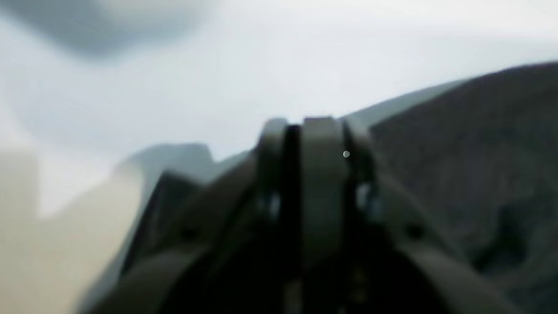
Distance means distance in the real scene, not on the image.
The estimated distance from the point at (504, 8) to the point at (326, 52) is 0.068m.
Seen from the camera, the point at (135, 313) lies at a depth of 0.069m.
The photo places the point at (326, 52) at a depth of 0.183m.
The point at (168, 178) appears at a camera distance of 0.179m.
